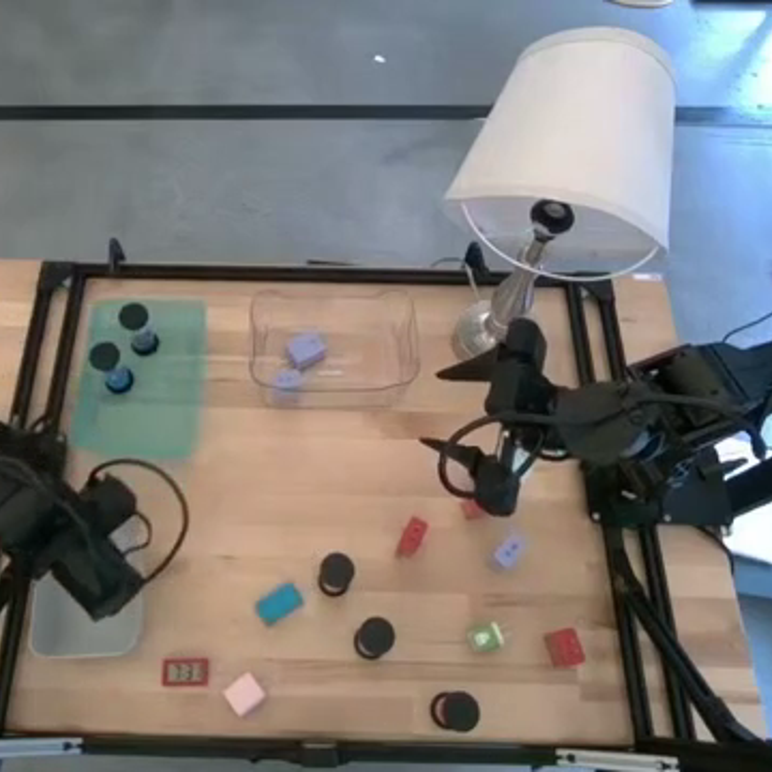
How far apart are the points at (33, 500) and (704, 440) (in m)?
0.576
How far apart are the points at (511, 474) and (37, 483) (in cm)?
43.4
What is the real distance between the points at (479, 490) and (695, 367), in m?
0.205
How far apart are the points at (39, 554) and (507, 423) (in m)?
0.448
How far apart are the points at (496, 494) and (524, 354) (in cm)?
13.8
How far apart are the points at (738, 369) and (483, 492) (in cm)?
23.5
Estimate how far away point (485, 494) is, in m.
0.615
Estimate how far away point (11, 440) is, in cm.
90.2
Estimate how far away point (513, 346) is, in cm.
65.5
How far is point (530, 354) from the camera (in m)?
0.651
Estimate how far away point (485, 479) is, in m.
0.620
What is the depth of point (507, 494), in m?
0.622
